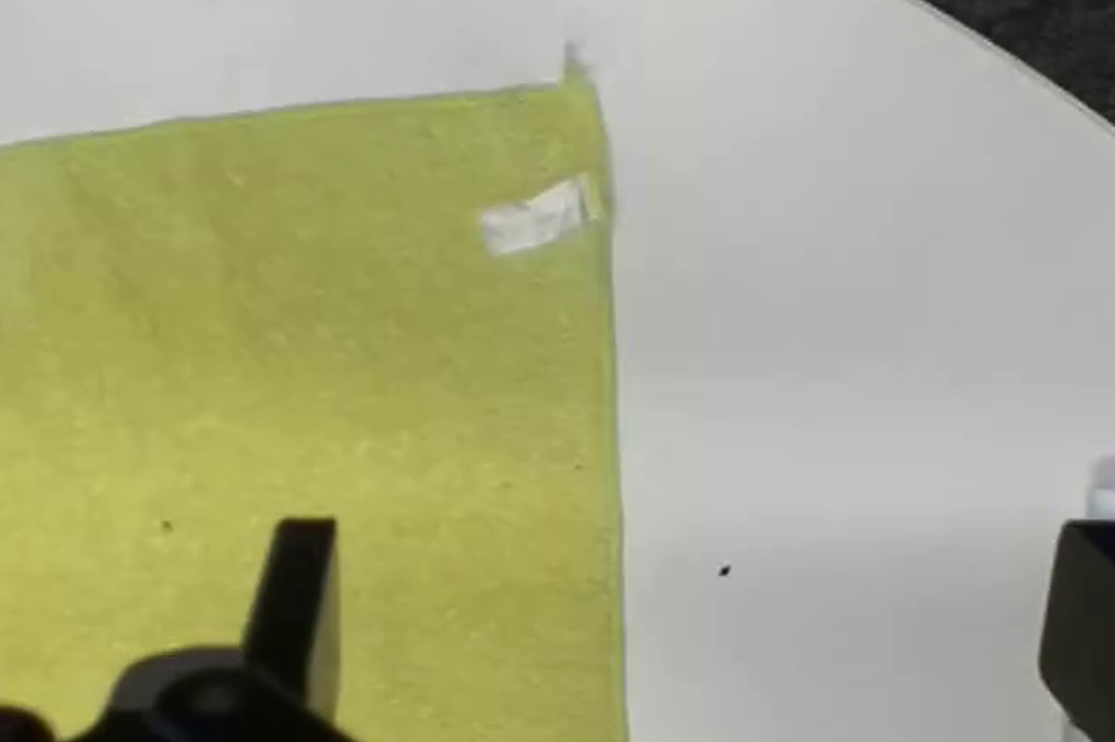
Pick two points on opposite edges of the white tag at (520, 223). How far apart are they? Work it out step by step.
Real span ~ 4.0 cm
Opposite edges: (481, 237), (594, 199)
Span in the image = sqrt((594 - 481)**2 + (237 - 199)**2) = 119 px
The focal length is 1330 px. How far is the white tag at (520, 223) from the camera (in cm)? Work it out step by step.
Depth = focal length * real span / span in the image = 1330 * 4.0 / 119 = 44.7 cm
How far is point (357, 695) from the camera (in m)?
0.47
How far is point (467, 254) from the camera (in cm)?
45.2
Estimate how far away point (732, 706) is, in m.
0.46
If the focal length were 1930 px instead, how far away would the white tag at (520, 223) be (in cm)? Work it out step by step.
Depth = focal length * real span / span in the image = 1930 * 4.0 / 119 = 64.9 cm
